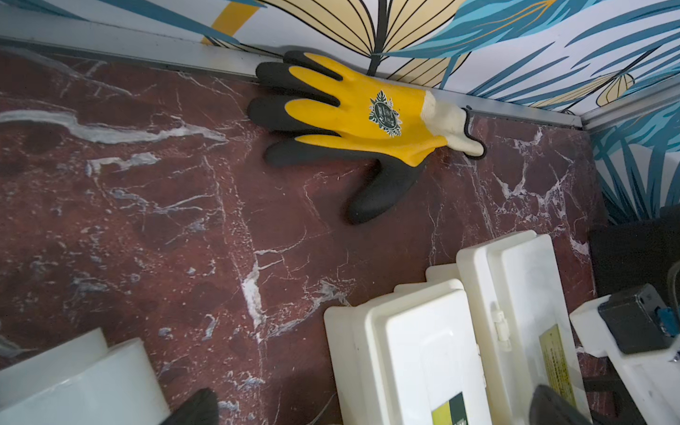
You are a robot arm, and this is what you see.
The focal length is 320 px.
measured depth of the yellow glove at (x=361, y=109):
29.1 cm
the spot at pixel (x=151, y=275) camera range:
21.6 cm
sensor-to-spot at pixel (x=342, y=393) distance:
24.3 cm
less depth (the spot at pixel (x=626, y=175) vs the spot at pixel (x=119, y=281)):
the spot at pixel (x=119, y=281)
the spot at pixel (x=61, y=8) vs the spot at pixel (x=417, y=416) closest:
the spot at pixel (x=417, y=416)
